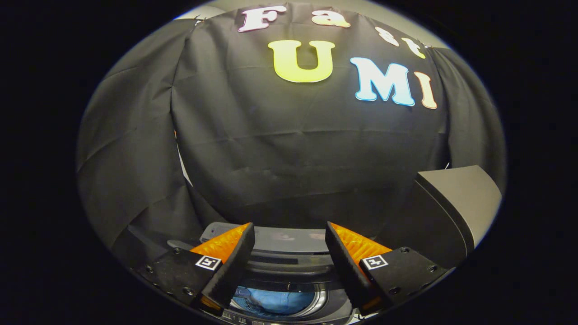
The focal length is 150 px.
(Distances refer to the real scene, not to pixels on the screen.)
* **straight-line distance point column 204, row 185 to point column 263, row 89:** 57.9 cm
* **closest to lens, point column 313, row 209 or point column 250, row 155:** point column 250, row 155
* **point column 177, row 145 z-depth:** 50.1 cm
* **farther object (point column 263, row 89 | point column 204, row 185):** point column 204, row 185
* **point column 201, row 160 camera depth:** 57.3 cm
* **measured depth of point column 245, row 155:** 64.4 cm
